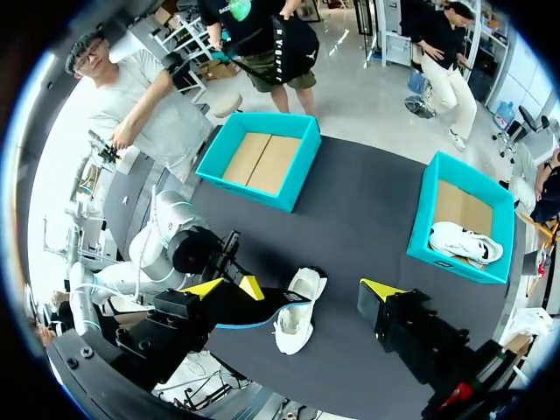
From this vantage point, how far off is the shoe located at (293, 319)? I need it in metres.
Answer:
About 0.424 m.
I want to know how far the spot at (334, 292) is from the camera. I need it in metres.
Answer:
About 0.507 m.
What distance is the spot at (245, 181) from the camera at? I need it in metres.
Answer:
About 0.696 m.
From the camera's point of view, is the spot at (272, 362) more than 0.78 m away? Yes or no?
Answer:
No.
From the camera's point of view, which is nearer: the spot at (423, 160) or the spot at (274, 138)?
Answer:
The spot at (274, 138).
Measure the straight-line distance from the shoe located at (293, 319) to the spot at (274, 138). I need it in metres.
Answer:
About 0.663 m.
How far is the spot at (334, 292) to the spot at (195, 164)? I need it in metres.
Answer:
About 0.865 m.
